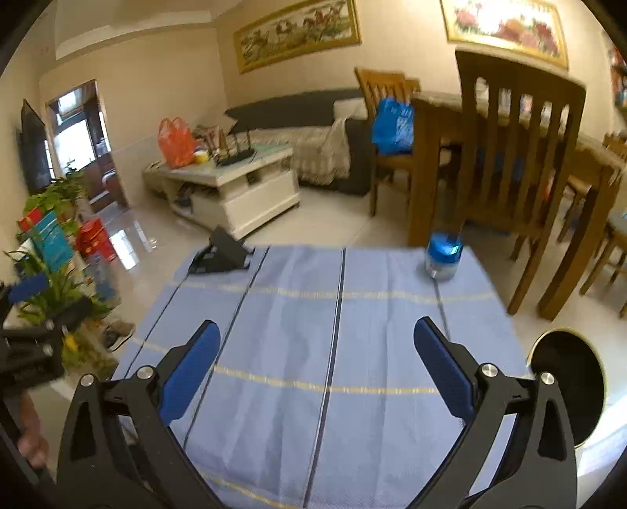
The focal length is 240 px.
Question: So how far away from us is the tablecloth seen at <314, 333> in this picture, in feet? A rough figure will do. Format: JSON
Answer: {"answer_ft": 1}

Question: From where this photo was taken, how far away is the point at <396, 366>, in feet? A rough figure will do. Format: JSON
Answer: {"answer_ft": 1}

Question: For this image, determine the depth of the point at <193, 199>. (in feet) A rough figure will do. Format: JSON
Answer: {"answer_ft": 5}

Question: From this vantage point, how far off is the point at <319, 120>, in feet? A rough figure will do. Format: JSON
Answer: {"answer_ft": 7}

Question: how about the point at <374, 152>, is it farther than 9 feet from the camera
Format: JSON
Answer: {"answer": false}

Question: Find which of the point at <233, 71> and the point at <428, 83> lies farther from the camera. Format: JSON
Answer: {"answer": "point at <233, 71>"}

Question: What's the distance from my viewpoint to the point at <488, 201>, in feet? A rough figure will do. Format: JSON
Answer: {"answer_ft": 2}

